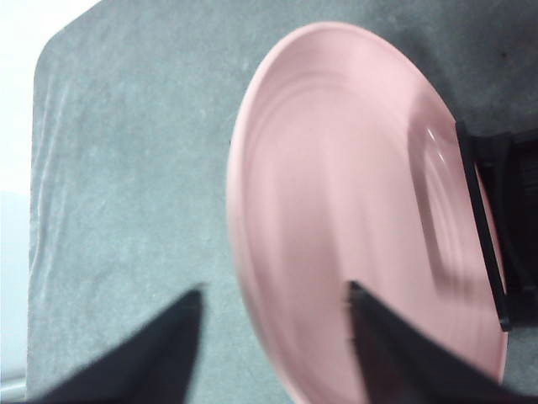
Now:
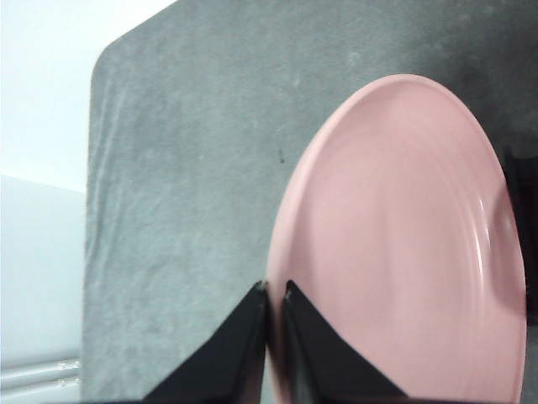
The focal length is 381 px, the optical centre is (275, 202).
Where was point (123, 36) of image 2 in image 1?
[66, 27]
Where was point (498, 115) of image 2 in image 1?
[456, 91]
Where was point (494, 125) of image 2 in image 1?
[453, 102]
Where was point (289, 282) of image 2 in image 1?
on the gripper
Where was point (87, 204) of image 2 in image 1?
[30, 209]
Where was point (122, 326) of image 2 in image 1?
[68, 341]
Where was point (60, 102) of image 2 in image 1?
[8, 102]
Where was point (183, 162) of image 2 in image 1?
[129, 159]
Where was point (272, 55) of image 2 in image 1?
[219, 38]
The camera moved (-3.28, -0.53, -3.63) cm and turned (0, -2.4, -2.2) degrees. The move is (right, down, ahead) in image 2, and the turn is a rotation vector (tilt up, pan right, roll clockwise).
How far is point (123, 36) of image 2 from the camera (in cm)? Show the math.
In image 1: (66, 27)
Lens distortion: small
Without the rotation = (66, 27) rotated by (0, 2.4, 2.2) degrees = (93, 23)
Shift in x = 93 − 123 = -30 px
Pixels from centre = 93 − 275 = -182 px
Depth = (focal length × move right − pixels from centre × move ahead) ÷ shift = (381 × (-3.28) − (-182) × (-3.63)) ÷ (-30) = (-1249.68 − 660.66) ÷ (-30) = -1910.34 ÷ (-30) = 63.7 cm
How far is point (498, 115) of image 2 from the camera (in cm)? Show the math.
In image 1: (456, 91)
Lens distortion: small
Without the rotation = (456, 91) rotated by (0, 2.4, 2.2) degrees = (480, 96)
Shift in y = 96 − 115 = -19 px
Pixels from centre = 96 − 202 = -106 px
Depth = (focal length × move down − pixels from centre × move ahead) ÷ shift = (381 × (-0.53) − (-106) × (-3.63)) ÷ (-19) = (-201.93 − 384.78) ÷ (-19) = -586.71 ÷ (-19) = 30.9 cm
